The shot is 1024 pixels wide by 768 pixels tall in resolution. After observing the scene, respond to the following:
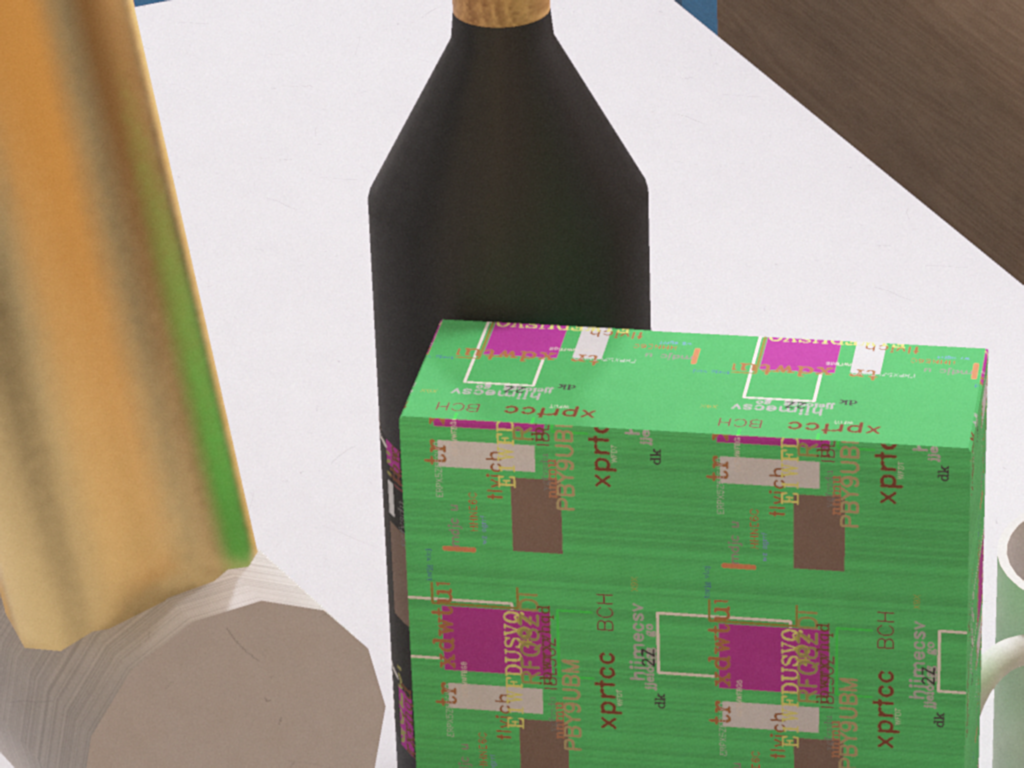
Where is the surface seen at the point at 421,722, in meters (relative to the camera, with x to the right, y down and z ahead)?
(-0.027, 0.103, 1.301)

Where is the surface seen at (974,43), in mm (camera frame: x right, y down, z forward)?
(212, -156, 1967)

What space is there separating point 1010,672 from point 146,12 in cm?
81.8

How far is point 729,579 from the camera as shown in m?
1.259

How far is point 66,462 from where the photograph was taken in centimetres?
111.4

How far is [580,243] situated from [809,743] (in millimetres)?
167

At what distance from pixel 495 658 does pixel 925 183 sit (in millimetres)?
807

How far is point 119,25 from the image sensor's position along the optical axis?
1.074 m

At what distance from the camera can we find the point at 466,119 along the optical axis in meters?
1.304

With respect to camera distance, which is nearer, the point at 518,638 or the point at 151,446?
the point at 151,446

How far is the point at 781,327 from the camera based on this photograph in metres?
1.763

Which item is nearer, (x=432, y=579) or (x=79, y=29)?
(x=79, y=29)

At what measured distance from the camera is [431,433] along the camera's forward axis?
1.253 meters

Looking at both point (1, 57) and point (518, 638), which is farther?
point (518, 638)

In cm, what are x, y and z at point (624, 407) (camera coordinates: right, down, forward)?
(3.3, 0.7, 125.4)

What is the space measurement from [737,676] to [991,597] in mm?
312

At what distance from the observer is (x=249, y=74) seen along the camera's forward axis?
201.0 cm

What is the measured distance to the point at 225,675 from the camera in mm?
1143

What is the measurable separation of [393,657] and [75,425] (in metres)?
0.317

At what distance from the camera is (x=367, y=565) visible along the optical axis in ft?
5.252

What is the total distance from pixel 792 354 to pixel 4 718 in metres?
0.267
